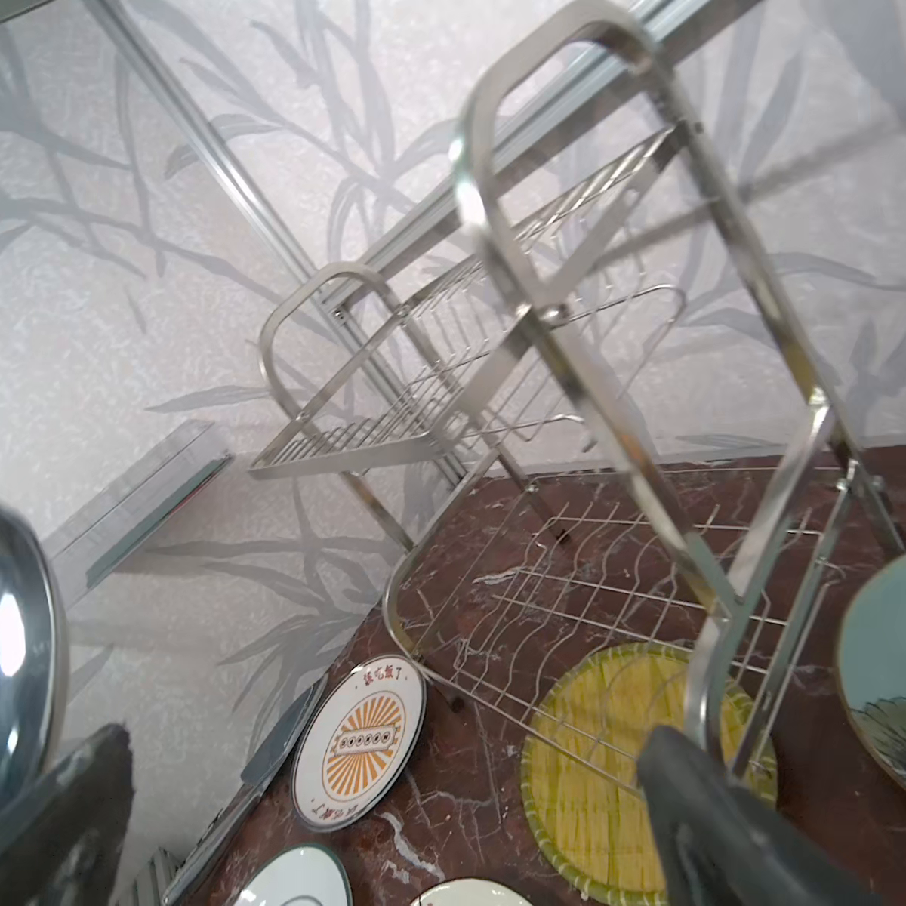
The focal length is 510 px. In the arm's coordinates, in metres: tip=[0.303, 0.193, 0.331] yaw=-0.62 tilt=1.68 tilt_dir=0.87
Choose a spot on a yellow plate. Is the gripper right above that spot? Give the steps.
Yellow plate: pixel (622, 693)
Going straight down, the gripper lands: below the picture
Offset right in the picture ≈ 0.020 m
Offset up in the picture ≈ 0.263 m
Picture right, in the arm's axes = (cos(yaw), sin(yaw)) = (cos(-0.62), sin(-0.62)) = (0.814, -0.581)
Picture up, in the arm's axes = (-sin(yaw), cos(yaw)) = (0.581, 0.814)
Move = offset right × picture right + offset up × picture up = 0.020 × (0.814, -0.581) + 0.263 × (0.581, 0.814) = (0.169, 0.202) m
Goal = tip + move = (0.303, 0.193) + (0.169, 0.202) = (0.472, 0.395) m
Distance to move = √(0.169² + 0.202²) = 0.263 m
Lined up (within 0.02 m)? 0.263 ≥ 0.02, so no
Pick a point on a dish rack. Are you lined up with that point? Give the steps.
Dish rack: pixel (491, 363)
Going straight down, the gripper lands: below the picture
Offset right in the picture ≈ 0.064 m
Offset up in the picture ≈ 0.137 m
Picture right, in the arm's axes = (cos(yaw), sin(yaw)) = (cos(-0.62), sin(-0.62)) = (0.814, -0.581)
Picture up, in the arm's axes = (-sin(yaw), cos(yaw)) = (0.581, 0.814)
Move = offset right × picture right + offset up × picture up = 0.064 × (0.814, -0.581) + 0.137 × (0.581, 0.814) = (0.132, 0.074) m
Goal = tip + move = (0.303, 0.193) + (0.132, 0.074) = (0.435, 0.267) m
Distance to move = √(0.132² + 0.074²) = 0.151 m
Lined up (within 0.02 m)? 0.151 ≥ 0.02, so no
